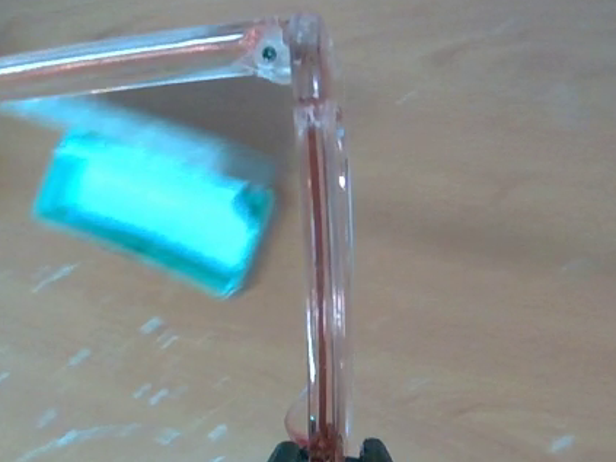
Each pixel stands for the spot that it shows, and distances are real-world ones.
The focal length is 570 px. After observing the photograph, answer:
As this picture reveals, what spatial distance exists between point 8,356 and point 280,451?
36.6 centimetres

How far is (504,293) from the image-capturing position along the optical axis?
296mm

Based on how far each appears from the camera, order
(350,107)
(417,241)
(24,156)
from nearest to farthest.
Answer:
(417,241)
(350,107)
(24,156)

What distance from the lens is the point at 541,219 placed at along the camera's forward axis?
0.298m

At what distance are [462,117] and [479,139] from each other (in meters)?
0.017

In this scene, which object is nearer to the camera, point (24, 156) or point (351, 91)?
point (351, 91)

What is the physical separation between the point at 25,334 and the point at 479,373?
0.297 metres

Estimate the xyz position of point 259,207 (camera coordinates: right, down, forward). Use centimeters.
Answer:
(-2.8, -1.3, 33.6)

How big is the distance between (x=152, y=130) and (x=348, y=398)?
20.5 centimetres

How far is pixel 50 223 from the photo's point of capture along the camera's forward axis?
0.391m

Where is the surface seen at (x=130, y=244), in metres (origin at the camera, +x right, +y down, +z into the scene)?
(-0.114, 0.009, 0.370)

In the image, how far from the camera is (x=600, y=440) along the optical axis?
0.875 ft

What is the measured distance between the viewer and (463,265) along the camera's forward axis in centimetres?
30.5

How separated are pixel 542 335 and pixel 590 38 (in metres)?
0.163

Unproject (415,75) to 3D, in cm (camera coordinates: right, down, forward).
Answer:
(6.3, -9.0, 33.7)

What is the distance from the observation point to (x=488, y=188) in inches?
12.19

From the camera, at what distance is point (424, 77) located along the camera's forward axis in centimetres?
33.5

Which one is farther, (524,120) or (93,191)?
(93,191)

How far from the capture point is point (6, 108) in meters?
0.432

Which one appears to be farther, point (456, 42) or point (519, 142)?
point (456, 42)

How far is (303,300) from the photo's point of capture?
32.9cm

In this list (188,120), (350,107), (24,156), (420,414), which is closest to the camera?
(420,414)

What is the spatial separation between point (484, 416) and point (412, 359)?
0.046m
